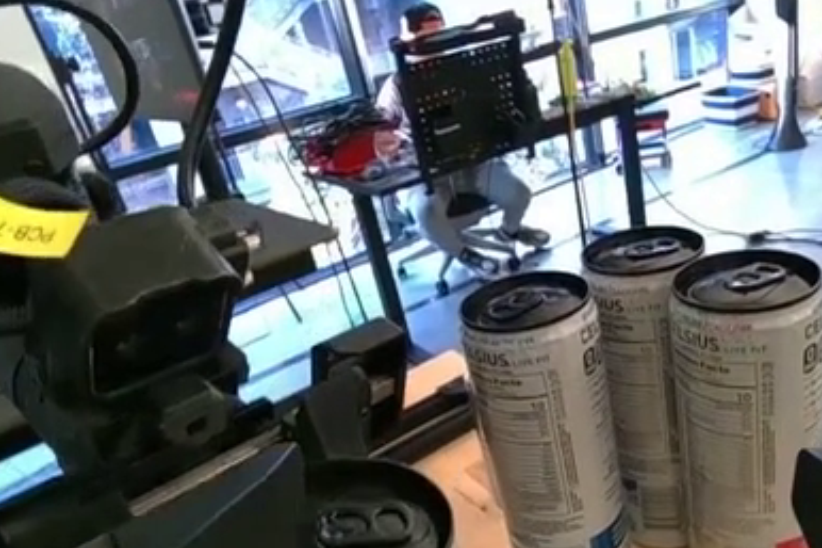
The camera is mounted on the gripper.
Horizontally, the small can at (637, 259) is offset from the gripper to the right.
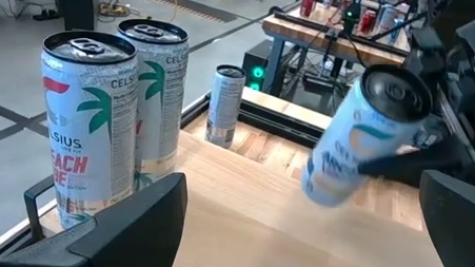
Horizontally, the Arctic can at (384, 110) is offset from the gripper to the right.
